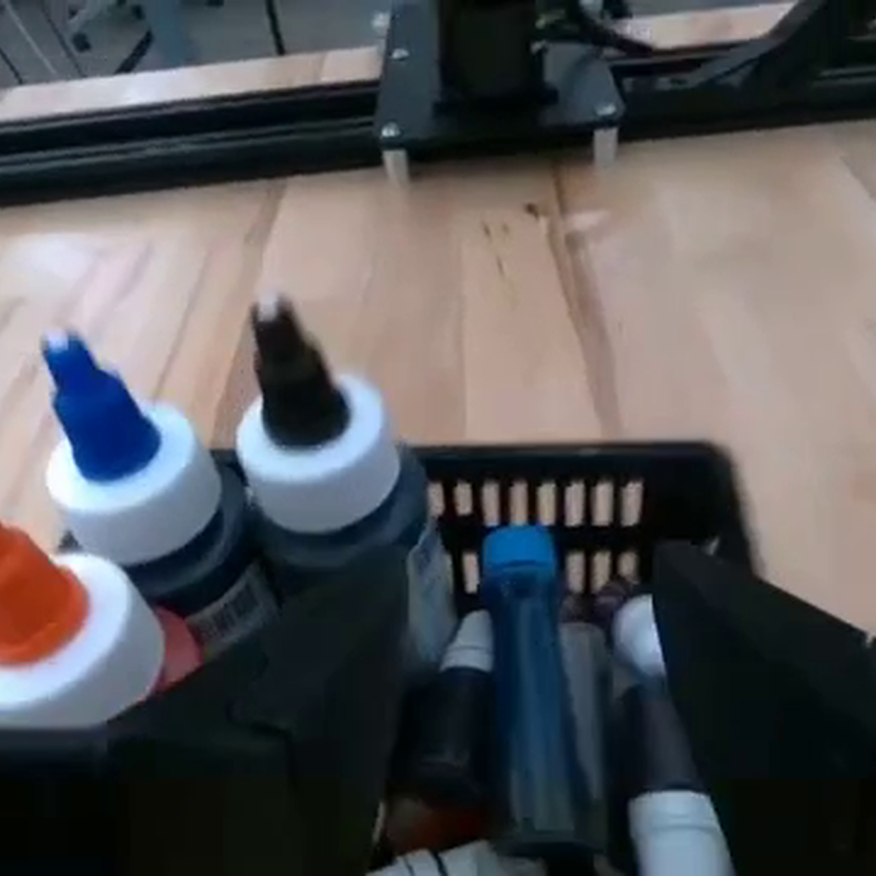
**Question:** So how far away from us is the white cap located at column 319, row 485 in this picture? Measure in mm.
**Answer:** approximately 137 millimetres

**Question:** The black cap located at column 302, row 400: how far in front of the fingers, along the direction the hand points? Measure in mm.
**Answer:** approximately 31 millimetres

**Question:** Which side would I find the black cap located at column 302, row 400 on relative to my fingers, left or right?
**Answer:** left

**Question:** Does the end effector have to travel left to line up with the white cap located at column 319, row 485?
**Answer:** yep

